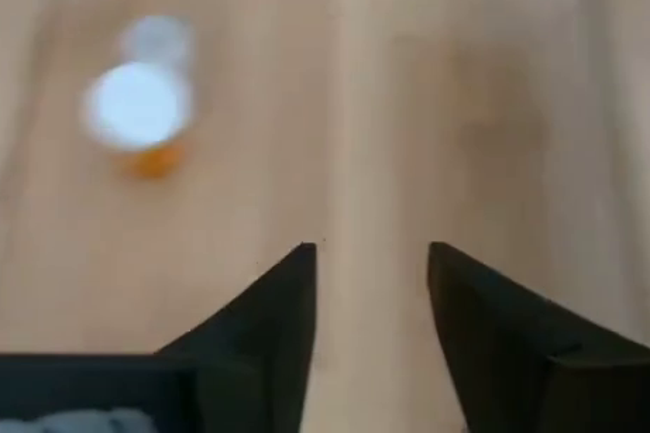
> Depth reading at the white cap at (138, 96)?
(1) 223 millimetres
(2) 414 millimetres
(1)
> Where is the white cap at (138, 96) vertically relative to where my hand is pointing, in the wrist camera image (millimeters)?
17 millimetres up.
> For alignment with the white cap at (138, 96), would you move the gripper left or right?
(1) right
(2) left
(2)
